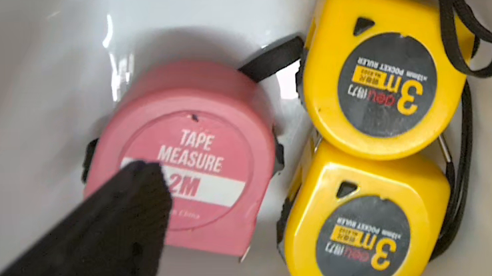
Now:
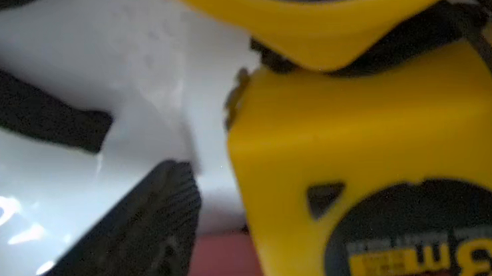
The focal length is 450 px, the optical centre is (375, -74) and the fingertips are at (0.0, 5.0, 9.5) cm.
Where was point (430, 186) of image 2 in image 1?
[407, 40]
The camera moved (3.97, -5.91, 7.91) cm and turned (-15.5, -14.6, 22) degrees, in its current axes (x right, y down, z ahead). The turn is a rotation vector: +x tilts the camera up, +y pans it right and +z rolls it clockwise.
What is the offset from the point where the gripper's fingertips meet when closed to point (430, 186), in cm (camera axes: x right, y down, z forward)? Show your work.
Same point in image 1: (407, 40)
Lens distortion: small
With the camera's turn undone = (407, 40) rotated by (15.5, 14.6, -22) degrees = (542, -122)
Disparity in y = -122 − 186 = -308 px
Pixels from centre = -122 − (-74) = -48 px
Depth = (focal length × move down − pixels from centre × move ahead) ÷ disparity = (450 × (-5.91) − (-48) × 7.91) ÷ (-308) = (-2659.5 − (-379.68)) ÷ (-308) = -2279.82 ÷ (-308) = 7.4 cm
Right of the camera ≈ 0.9 cm
Down from the camera ≈ 4.0 cm
Offset = (right, down, depth) − fingertips = (0.9, 4.0, 7.4) − (0.0, 5.0, 9.5) = (0.9, -1.0, -2.1) cm
If I closed now, would that point be between the fingertips? no
